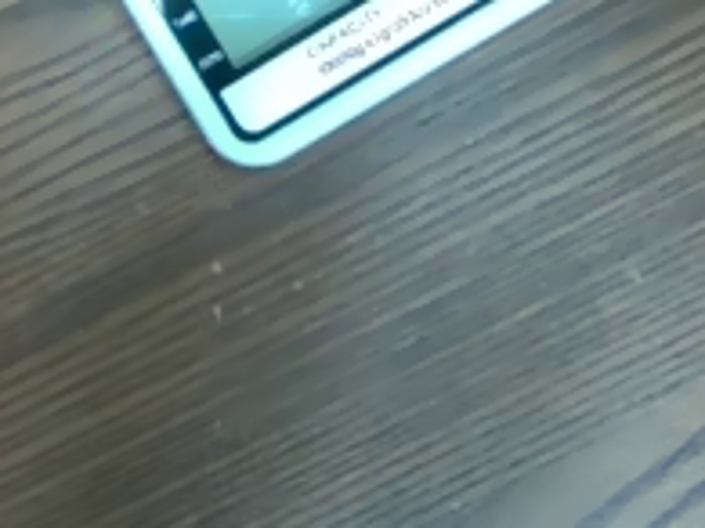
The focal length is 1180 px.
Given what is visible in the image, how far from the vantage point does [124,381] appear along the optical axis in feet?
0.927

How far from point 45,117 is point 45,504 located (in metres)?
0.094

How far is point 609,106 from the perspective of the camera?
11.06 inches

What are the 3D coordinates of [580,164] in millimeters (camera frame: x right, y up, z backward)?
(52, 24, -282)

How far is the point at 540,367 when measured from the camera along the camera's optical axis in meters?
0.288

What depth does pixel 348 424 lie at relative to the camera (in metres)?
0.287

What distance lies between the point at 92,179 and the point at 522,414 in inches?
4.57

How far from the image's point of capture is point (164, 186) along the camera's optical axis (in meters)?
0.277

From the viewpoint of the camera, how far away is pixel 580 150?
28.2 cm

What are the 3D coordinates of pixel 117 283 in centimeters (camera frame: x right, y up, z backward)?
(-5.7, -0.5, -27.9)

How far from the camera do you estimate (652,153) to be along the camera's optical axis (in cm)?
28.3

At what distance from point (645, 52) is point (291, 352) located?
0.109m

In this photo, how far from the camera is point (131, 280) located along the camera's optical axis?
279mm

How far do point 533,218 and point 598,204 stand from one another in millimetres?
15

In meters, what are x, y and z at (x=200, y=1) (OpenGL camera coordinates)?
(-0.034, 0.058, -0.254)

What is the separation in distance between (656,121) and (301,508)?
0.124 m

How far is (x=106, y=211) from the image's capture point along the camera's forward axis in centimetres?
27.7

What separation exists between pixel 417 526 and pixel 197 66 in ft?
0.399
